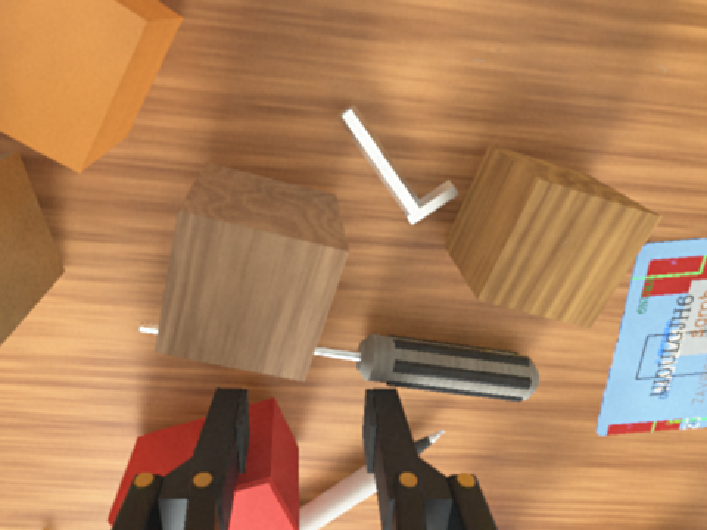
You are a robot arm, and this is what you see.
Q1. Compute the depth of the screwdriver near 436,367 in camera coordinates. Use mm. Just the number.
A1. 171

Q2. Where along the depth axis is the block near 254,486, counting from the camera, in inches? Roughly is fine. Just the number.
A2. 6

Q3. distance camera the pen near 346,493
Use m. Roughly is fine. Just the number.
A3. 0.20

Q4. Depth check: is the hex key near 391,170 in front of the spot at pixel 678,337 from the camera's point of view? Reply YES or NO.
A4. YES

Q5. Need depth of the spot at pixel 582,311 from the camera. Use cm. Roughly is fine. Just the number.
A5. 14

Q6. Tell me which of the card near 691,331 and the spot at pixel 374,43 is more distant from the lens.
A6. card near 691,331

